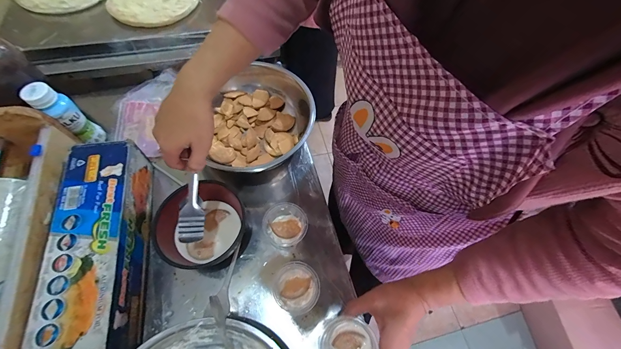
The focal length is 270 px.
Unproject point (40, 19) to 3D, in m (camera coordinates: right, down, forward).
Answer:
(-0.649, -0.374, 0.649)

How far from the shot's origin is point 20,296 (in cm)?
34.3

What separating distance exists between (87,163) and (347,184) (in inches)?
17.29

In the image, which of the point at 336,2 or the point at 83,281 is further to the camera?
the point at 83,281

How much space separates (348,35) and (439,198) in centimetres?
25.0

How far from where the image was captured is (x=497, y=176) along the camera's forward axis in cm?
17.9

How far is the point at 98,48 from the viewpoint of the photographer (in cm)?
61.6

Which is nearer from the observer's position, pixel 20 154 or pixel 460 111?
pixel 460 111

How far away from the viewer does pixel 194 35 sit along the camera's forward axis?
0.659 m

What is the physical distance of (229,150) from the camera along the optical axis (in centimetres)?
56.0

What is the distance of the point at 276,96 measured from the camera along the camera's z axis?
2.059 feet

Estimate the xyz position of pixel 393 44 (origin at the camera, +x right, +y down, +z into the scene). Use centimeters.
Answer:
(5.4, -8.4, 17.4)

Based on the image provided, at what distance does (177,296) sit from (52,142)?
0.331 meters

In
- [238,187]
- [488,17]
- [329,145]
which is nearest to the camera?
[488,17]

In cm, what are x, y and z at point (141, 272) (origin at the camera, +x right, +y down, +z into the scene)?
(-27.4, 15.8, 43.6)

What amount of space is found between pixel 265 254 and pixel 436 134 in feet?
1.236

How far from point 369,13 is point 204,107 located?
21.8 centimetres

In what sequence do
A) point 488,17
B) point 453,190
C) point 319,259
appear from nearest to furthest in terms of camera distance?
1. point 488,17
2. point 453,190
3. point 319,259

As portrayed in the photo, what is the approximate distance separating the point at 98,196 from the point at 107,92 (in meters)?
0.364

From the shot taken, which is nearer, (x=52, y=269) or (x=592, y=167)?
(x=592, y=167)

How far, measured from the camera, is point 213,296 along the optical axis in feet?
1.444

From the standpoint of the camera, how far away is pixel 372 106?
222 mm

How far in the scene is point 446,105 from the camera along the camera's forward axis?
0.163 meters
